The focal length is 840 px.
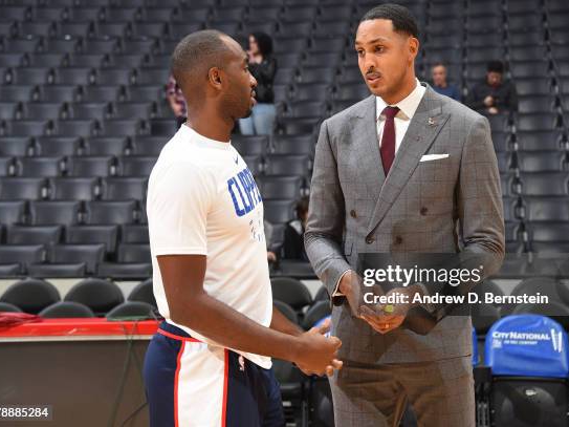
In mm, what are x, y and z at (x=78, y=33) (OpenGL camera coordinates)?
(-3071, 2682, -12525)

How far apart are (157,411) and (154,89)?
360 inches

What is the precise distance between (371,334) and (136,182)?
6.67m

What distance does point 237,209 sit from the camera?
2.18 metres

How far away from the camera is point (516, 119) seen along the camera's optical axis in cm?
943

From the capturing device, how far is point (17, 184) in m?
8.83

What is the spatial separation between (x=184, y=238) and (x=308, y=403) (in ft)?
11.0

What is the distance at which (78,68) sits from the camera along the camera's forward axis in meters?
11.5

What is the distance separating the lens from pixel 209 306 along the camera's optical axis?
2.04 metres

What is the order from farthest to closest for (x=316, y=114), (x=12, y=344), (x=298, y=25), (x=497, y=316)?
(x=298, y=25) > (x=316, y=114) > (x=12, y=344) > (x=497, y=316)

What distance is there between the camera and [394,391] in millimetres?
2325

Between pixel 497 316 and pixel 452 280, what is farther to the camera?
pixel 497 316

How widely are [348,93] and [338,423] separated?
830cm

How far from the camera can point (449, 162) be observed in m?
2.27

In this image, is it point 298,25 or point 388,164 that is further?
point 298,25

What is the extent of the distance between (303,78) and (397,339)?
9.11m

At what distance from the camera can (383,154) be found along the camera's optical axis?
235 cm

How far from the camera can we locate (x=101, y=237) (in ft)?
26.0

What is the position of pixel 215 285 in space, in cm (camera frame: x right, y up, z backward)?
(-18, -19, -218)

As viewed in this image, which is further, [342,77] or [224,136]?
[342,77]

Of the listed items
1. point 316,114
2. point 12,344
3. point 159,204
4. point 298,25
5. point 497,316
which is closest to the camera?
point 159,204

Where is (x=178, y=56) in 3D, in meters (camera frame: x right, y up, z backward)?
(-0.28, 0.42, -2.23)
